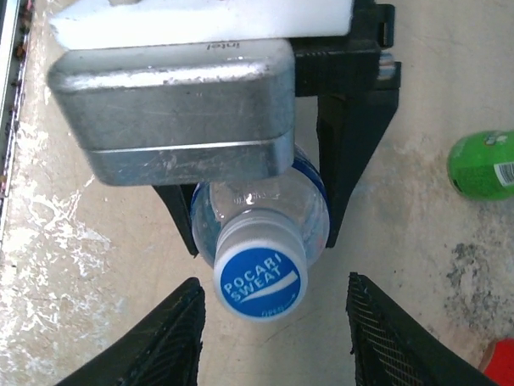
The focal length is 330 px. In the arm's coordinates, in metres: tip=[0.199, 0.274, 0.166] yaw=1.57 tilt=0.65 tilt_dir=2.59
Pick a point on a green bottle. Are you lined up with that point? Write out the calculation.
Green bottle: pixel (496, 161)
Going straight down, the gripper lands at: (272, 290)
Offset right in the picture ≈ 0.243 m
Offset up in the picture ≈ 0.059 m
Picture right, in the arm's axes = (cos(yaw), sin(yaw)) = (cos(1.57), sin(1.57)) = (0.001, 1.000)
Picture up, in the arm's axes = (-sin(yaw), cos(yaw)) = (-1.000, 0.001)
Move = offset right · picture right + offset up · picture up = 0.243 · (0.001, 1.000) + 0.059 · (-1.000, 0.001) = (-0.059, 0.243) m
Goal = tip + move = (0.199, 0.274) + (-0.059, 0.243) = (0.140, 0.517) m
Length of the move = √((-0.059)² + 0.243²) = 0.250 m
Lined up (within 0.02 m)? 0.250 ≥ 0.02, so no
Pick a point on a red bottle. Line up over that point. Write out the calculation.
Red bottle: pixel (512, 360)
Going straight down, the gripper lands at: (272, 290)
Offset right in the picture ≈ 0.289 m
Offset up in the picture ≈ -0.126 m
Picture right, in the arm's axes = (cos(yaw), sin(yaw)) = (cos(1.57), sin(1.57)) = (0.001, 1.000)
Picture up, in the arm's axes = (-sin(yaw), cos(yaw)) = (-1.000, 0.001)
Move = offset right · picture right + offset up · picture up = 0.289 · (0.001, 1.000) + (-0.126) · (-1.000, 0.001) = (0.126, 0.289) m
Goal = tip + move = (0.199, 0.274) + (0.126, 0.289) = (0.325, 0.563) m
Length of the move = √(0.126² + 0.289²) = 0.315 m
Already lined up (within 0.02 m)? 0.315 ≥ 0.02, so no
